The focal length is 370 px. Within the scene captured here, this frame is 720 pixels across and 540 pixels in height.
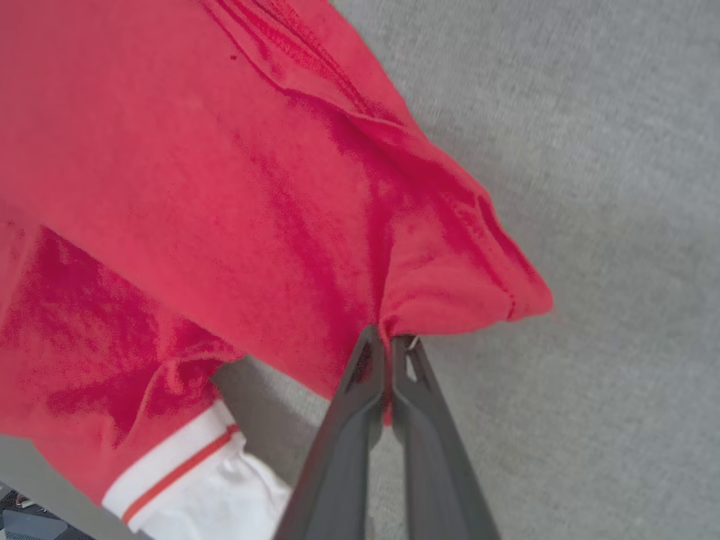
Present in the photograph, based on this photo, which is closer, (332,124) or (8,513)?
(332,124)

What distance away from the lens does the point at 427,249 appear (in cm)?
13.1

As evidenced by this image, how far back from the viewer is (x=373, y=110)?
139mm

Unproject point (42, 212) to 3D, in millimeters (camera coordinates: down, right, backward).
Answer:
(-24, -131, -159)

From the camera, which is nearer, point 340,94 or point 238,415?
point 340,94

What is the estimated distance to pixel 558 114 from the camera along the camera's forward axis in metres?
0.135

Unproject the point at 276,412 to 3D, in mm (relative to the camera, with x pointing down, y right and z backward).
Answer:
(63, -37, -162)

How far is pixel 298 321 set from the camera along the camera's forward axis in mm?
136

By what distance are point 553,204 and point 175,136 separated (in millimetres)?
147

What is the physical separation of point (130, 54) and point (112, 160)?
42 mm

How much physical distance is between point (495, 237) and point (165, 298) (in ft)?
0.411

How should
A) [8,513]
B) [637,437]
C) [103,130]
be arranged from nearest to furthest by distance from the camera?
[637,437] → [103,130] → [8,513]

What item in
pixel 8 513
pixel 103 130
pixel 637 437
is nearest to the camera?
pixel 637 437

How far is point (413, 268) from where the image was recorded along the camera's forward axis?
12.4cm

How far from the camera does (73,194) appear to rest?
156 millimetres

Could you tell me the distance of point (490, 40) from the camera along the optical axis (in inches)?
5.47

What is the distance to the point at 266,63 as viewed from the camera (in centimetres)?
14.7

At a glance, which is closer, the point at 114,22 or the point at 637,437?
the point at 637,437

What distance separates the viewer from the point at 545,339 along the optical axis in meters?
0.137

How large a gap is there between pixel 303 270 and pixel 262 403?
0.066 metres

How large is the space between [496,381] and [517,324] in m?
0.024

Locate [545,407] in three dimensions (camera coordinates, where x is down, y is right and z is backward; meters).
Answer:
(0.054, 0.073, -0.138)

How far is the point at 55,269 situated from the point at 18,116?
2.55 inches
